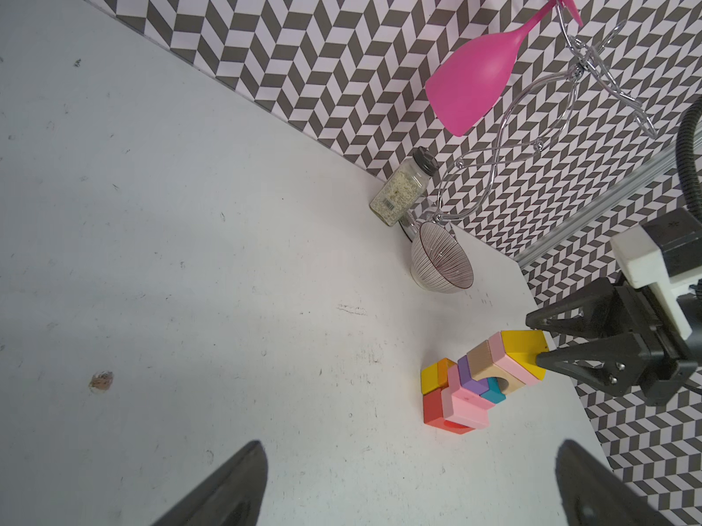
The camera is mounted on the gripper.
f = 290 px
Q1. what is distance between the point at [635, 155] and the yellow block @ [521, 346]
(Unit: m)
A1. Straight line: 0.687 meters.

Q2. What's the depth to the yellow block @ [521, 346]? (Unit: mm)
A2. Around 260 millimeters.

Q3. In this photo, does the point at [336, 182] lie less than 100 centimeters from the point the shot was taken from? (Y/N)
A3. Y

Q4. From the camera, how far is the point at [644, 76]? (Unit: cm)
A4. That's 47.5 centimeters.

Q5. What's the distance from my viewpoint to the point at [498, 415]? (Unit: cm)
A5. The point at [498, 415] sits about 37.8 centimeters away.

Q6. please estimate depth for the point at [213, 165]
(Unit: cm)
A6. Somewhere near 35.9 centimeters.

